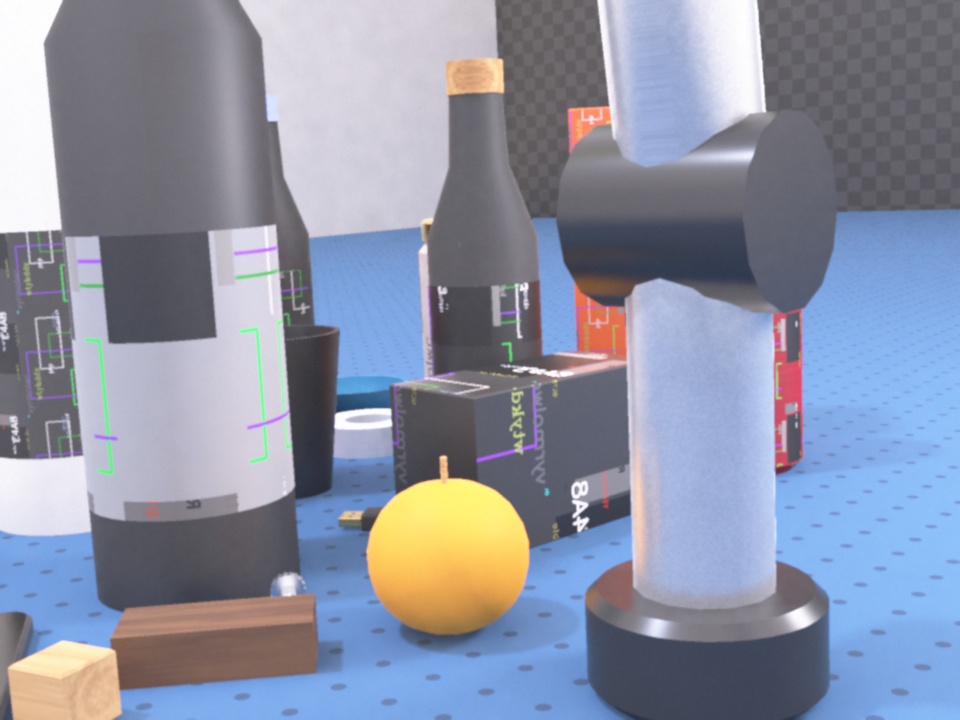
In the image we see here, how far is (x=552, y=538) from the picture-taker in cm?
56.8

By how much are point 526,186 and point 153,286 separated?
4.270m

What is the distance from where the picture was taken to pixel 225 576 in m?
0.497

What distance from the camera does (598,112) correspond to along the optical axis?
698mm

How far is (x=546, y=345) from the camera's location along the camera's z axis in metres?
1.217

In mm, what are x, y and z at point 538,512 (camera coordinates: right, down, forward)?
(27, 71, 561)

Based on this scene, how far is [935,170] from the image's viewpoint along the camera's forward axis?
3754 millimetres

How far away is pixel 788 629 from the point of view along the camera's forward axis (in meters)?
0.366

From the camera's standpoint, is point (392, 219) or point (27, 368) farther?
point (392, 219)

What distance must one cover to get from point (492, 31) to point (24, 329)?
166.70 inches

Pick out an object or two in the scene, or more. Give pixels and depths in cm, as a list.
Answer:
- block (216,641): 42.4 cm
- cube (66,684): 38.0 cm

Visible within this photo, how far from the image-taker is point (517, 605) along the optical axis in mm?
488

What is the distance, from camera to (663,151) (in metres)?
0.357

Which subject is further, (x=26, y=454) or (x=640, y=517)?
(x=26, y=454)

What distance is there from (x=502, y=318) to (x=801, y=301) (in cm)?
27.5

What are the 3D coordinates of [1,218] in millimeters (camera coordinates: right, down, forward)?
(-236, -70, 597)

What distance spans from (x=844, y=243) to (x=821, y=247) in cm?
220.4

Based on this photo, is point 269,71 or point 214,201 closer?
point 214,201
